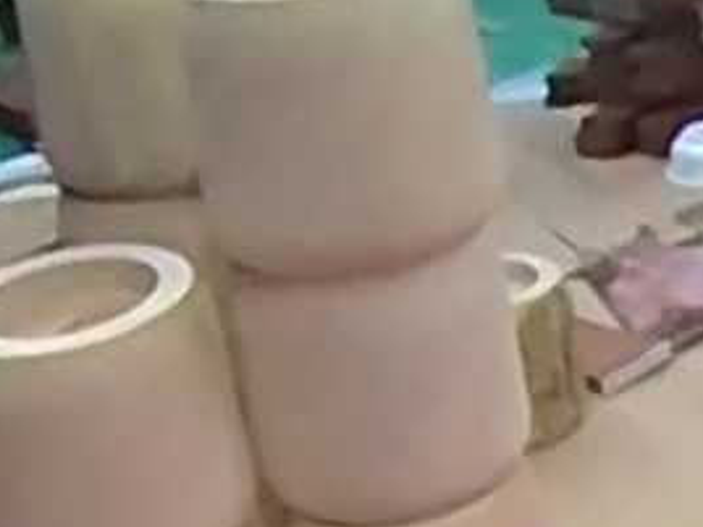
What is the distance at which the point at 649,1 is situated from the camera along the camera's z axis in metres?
2.048

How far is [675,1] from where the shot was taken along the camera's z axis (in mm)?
2090

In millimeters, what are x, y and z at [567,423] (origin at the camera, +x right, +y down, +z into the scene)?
(184, 136, 1511)

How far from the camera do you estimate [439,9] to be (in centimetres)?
79.7

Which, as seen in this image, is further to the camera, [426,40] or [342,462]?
[342,462]

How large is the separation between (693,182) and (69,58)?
116.6cm

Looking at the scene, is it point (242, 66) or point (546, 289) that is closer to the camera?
point (242, 66)

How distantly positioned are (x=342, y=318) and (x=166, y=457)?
0.105 metres

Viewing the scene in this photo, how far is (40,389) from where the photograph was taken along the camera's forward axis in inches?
32.62

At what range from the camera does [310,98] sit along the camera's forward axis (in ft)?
2.631

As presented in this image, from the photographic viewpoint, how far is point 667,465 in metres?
1.474

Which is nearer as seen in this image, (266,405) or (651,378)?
(266,405)

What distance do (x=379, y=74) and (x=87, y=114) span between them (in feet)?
0.806

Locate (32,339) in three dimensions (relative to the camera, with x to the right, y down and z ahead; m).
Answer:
(-0.149, 0.036, 0.847)

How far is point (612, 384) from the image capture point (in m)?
1.572

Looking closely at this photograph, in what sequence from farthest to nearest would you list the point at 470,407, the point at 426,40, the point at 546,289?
1. the point at 546,289
2. the point at 470,407
3. the point at 426,40

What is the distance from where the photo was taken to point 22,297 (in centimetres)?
89.8

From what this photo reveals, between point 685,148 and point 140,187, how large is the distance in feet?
3.855

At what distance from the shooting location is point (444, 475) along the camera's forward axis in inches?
34.79

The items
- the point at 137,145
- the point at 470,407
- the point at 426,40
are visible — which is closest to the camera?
the point at 426,40

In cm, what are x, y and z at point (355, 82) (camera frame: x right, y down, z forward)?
(0.2, -8.0, 79.3)

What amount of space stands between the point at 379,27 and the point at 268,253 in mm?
122

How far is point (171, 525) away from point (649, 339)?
2.770ft
